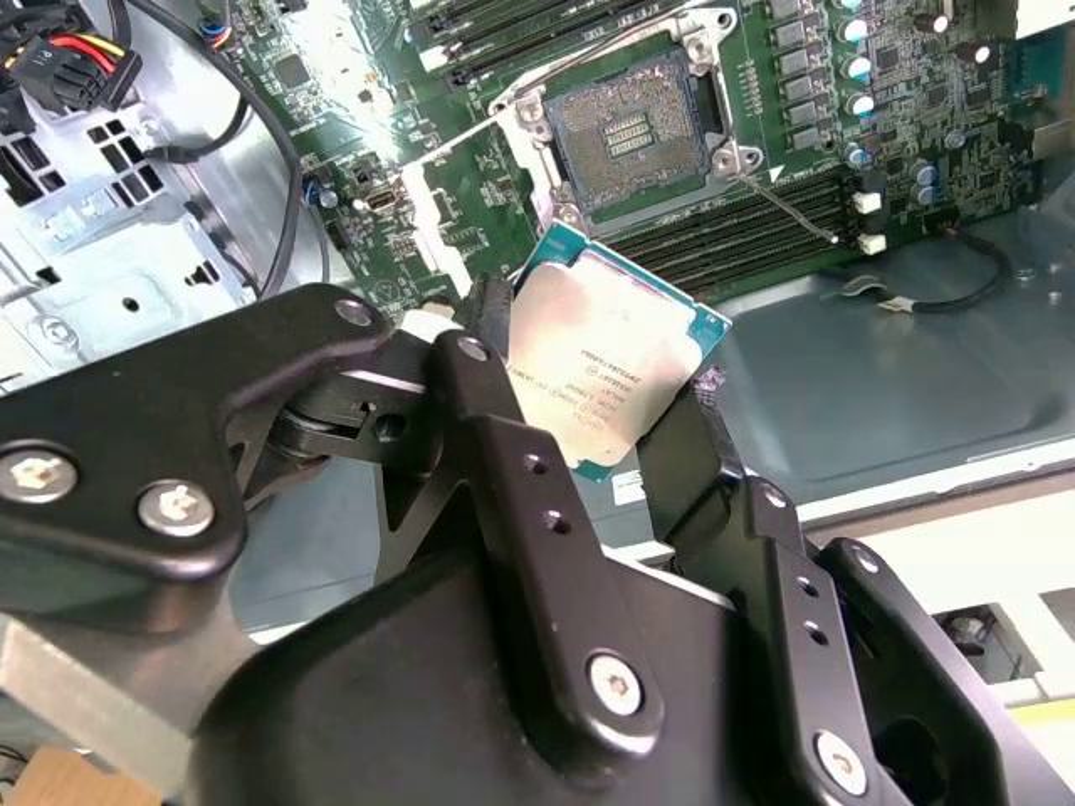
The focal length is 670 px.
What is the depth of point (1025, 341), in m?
0.234
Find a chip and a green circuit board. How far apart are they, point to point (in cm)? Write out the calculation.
Chip: at (625, 130), depth: about 27.7 cm
Green circuit board: at (375, 83), depth: about 27.2 cm
Gap across the image: about 10.5 cm
Depth gap = 27.7 - 27.2 = 0.5 cm
Straight-line distance = sqrt(gap across the image^2 + depth gap^2) = sqrt(10.5^2 + 0.5^2) = 10.5 cm
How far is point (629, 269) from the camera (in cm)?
14.2
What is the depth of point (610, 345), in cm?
14.5
